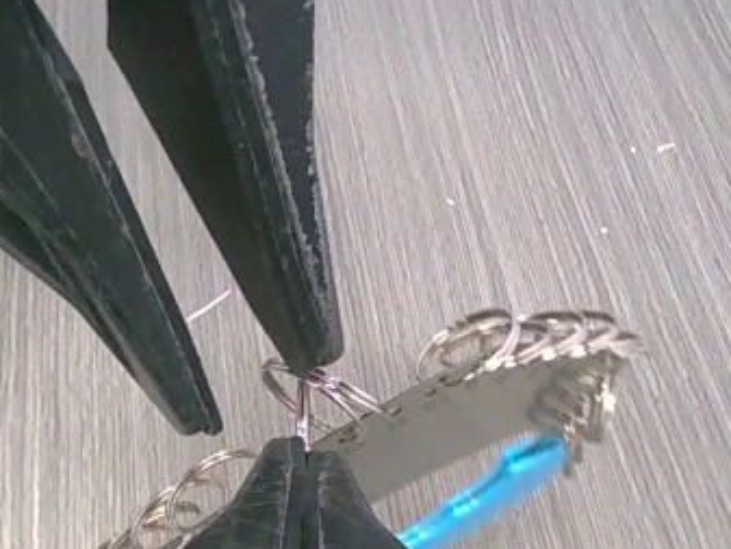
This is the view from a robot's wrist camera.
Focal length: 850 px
Depth ordering question: the surface at 660,218 in front of the surface at 261,218 relative to the camera? Yes or no?
no

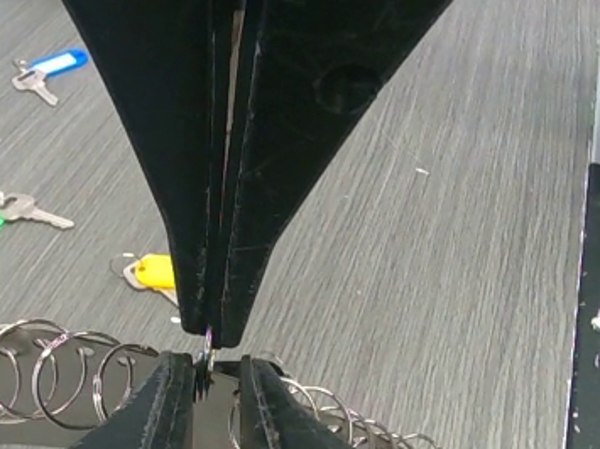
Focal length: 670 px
Depth ordering question: the surface at 75,48 in front of the surface at 354,44 relative to the camera? Yes or no?
no

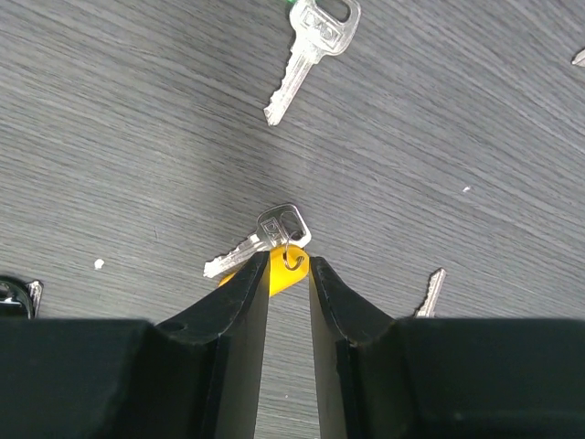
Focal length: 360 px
Depth ordering question: the surface at 569,283 in front of the surface at 531,101 relative to the camera? Yes or no?
no

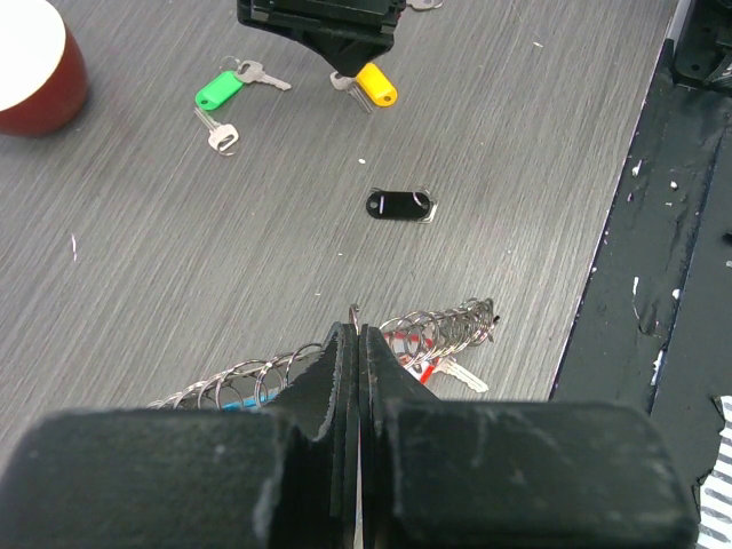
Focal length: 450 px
Depth ordering question: the surface at 153,389 in front of the surface at 526,32 relative to the camera? Yes or no?
yes

